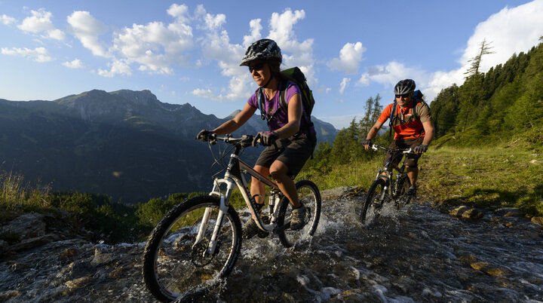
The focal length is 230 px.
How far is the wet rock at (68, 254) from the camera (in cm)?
394.3
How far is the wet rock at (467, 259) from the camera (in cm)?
377.5
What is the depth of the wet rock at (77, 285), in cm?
295.1
